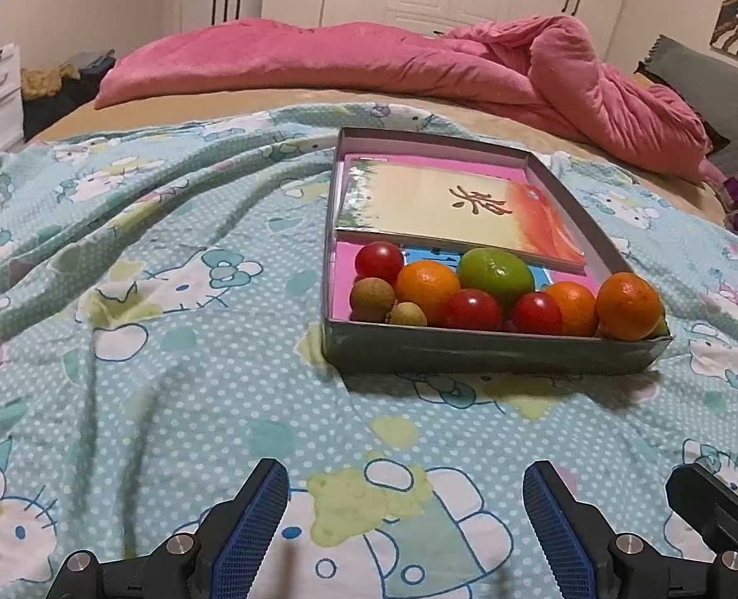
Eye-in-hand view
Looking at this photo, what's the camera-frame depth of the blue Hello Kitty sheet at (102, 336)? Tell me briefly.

17.6 centimeters, roughly.

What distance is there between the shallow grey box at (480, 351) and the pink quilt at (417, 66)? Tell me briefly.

approx 68.5 centimeters

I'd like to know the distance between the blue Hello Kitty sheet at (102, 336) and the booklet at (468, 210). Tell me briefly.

Just about 28.3 centimeters.

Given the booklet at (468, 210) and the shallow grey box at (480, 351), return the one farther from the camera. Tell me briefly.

the booklet

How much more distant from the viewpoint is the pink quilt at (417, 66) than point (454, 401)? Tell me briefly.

Something like 47.5 centimeters.

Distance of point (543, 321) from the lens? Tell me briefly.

Roughly 18.9 centimeters from the viewpoint.

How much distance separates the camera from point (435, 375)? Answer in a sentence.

The depth is 20.4 centimeters.

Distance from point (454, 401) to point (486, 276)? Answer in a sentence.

It's about 7.2 centimeters.

